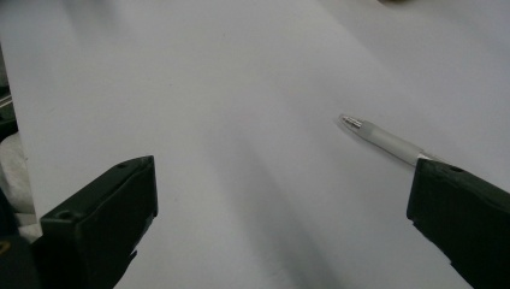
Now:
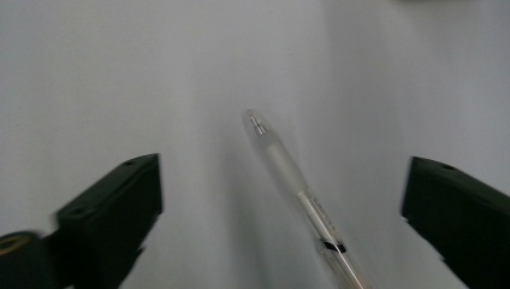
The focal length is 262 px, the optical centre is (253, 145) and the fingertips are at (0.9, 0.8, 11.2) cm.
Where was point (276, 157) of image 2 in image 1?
[381, 137]
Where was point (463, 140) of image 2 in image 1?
out of view
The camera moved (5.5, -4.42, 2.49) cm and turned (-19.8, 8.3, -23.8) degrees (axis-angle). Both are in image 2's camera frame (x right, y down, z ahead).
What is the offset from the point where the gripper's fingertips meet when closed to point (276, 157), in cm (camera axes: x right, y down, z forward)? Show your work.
In image 1: (381, 137)
Lens distortion: small
With the camera's turn undone = (381, 137) rotated by (19.8, -8.3, 23.8) degrees = (352, 93)
Shift in x = 352 - 276 = 76 px
Pixels from centre = 352 - 253 = 99 px
Depth = (focal length * move right - pixels from centre * move ahead) / shift = (262 * 5.5 - 99 * 2.49) / 76 = (1441 - 246.51) / 76 = 1194.49 / 76 = 15.7 cm
Right of the camera = (x - centre x) * depth / focal length = (276 - 253) * 15.7 / 262 = 1.4 cm
Down from the camera = (y - centre y) * depth / focal length = (157 - 145) * 15.7 / 262 = 0.7 cm
From the fingertips = (right, down, depth) - fingertips = (1.4, 0.7, 15.7) - (0.9, 0.8, 11.2) = (0.5, -0.1, 4.5) cm
Between the fingers? no
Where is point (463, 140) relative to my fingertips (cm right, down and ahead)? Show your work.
In image 1: out of view, so can't triangulate
Estimated depth ≈ 16.1 cm
Right of the camera = (x - centre x) * depth / focal length = (463 - 253) * 16.1 / 262 = 12.9 cm
Down from the camera = (y - centre y) * depth / focal length = (140 - 145) * 16.1 / 262 = -0.3 cm
From the fingertips = (right, down, depth) - fingertips = (12.9, -0.3, 16.1) - (0.9, 0.8, 11.2) = (12.0, -1.1, 4.9) cm
Between the fingers? no
